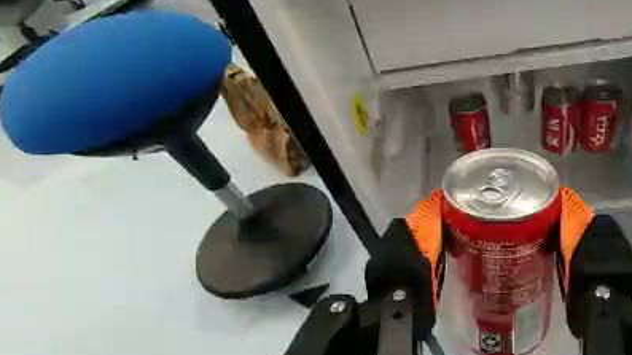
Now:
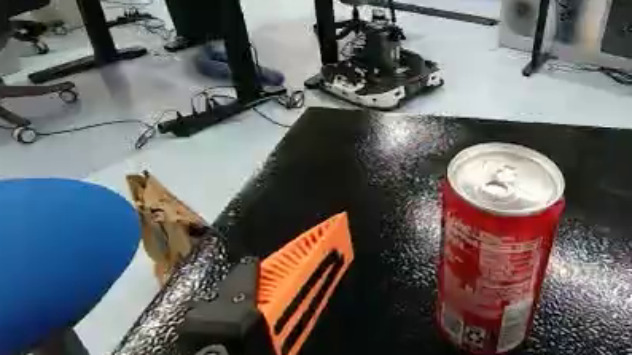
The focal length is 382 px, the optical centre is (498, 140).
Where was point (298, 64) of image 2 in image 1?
out of view
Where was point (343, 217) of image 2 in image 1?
moved
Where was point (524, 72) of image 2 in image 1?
out of view
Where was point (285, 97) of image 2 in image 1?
out of view
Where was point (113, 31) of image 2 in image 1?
out of view
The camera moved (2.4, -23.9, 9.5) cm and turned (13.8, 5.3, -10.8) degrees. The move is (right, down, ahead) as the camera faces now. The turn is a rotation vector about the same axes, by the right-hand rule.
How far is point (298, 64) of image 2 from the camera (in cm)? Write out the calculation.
In image 1: out of view, so can't triangulate
Depth ≈ 259.1 cm
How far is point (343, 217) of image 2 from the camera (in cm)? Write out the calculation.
In image 1: it moved, so can't triangulate
Depth ≈ 17.5 cm
